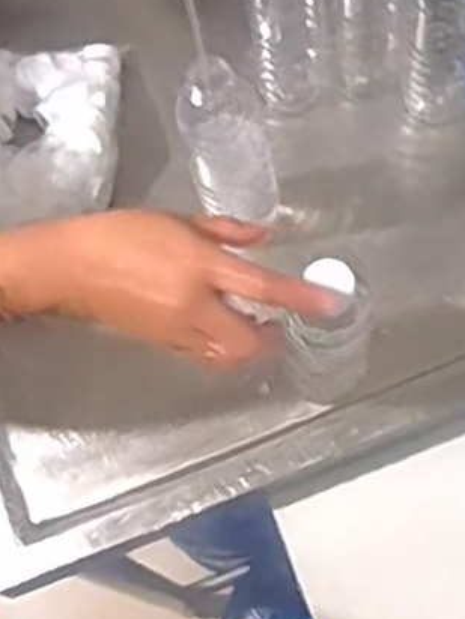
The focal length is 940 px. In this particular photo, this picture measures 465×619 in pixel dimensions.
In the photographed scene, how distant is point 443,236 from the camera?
30.90 inches

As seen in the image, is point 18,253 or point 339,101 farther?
point 339,101

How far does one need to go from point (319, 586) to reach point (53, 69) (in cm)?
48.6

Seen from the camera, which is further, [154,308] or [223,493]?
[223,493]

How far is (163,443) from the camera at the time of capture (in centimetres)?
73.7

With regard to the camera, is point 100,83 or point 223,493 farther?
point 100,83

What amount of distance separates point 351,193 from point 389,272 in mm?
77

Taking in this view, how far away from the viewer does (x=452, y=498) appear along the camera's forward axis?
74.3 cm

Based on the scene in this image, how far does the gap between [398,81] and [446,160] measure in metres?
0.081

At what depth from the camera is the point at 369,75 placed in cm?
83.8

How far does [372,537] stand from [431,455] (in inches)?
3.21

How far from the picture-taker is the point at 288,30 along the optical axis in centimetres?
82.7

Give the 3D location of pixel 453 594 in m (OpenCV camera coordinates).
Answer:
(0.170, 0.219, 0.712)

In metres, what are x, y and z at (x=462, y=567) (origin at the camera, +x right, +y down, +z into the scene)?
(0.179, 0.201, 0.722)

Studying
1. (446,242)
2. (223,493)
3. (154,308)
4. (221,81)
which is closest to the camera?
(154,308)

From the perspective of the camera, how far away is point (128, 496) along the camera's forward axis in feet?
2.377

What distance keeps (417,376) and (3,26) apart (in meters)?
0.550

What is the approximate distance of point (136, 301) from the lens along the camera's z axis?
0.535m

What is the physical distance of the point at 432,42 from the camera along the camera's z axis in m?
0.807

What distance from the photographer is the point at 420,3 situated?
0.703 metres

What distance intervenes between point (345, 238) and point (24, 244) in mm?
313

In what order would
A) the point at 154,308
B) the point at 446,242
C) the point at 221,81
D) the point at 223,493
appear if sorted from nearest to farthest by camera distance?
the point at 154,308 < the point at 221,81 < the point at 223,493 < the point at 446,242

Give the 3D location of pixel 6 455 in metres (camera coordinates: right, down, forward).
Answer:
(-0.172, 0.113, 0.738)
